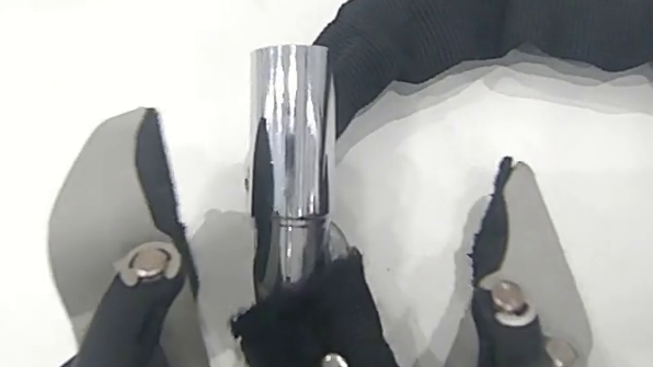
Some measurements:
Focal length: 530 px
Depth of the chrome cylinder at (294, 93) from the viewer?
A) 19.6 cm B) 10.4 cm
B
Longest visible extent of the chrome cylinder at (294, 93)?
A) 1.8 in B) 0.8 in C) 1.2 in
A
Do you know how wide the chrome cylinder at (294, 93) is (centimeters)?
1.7 cm
